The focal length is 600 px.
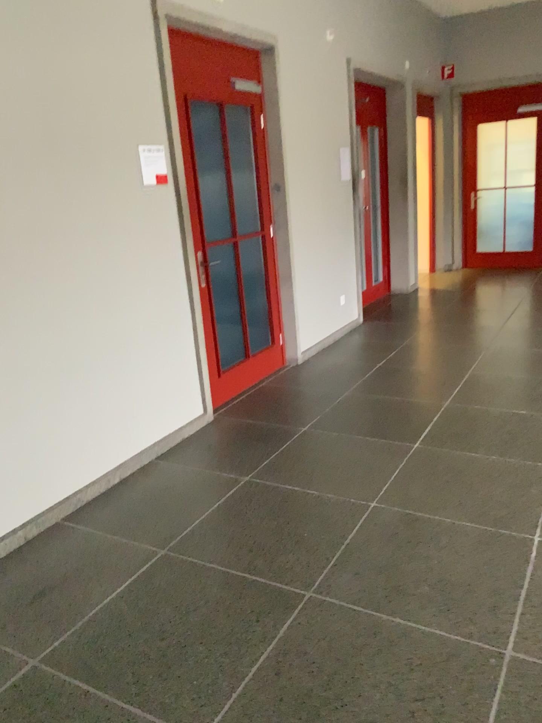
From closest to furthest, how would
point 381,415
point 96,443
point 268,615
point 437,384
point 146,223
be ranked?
point 268,615
point 96,443
point 146,223
point 381,415
point 437,384

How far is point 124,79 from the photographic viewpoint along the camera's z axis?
10.2 ft

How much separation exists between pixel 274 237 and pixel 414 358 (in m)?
1.46

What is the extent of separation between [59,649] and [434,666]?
4.02 ft

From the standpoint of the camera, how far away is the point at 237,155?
4207 mm

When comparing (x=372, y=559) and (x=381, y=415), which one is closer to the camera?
(x=372, y=559)

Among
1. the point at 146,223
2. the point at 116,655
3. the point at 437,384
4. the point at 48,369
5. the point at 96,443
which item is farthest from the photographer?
the point at 437,384

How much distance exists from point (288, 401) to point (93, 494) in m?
1.53

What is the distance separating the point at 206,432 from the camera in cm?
370

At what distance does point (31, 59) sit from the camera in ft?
8.48

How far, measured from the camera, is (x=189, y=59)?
3654 mm

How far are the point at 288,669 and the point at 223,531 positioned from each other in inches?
33.6

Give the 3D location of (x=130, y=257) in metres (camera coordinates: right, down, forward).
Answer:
(-0.75, -0.52, 3.23)

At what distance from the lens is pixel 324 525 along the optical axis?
262cm

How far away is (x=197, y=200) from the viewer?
3.74 meters

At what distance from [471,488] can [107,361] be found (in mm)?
1909

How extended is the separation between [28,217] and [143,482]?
1422mm

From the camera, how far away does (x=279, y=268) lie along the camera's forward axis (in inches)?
186

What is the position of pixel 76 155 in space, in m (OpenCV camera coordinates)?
(-0.92, -0.94, 2.86)

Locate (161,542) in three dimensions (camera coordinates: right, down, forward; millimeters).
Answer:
(-468, 811, 2580)

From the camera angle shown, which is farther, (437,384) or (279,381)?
(279,381)

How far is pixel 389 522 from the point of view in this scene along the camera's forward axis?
2.60 m

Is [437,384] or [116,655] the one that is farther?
[437,384]
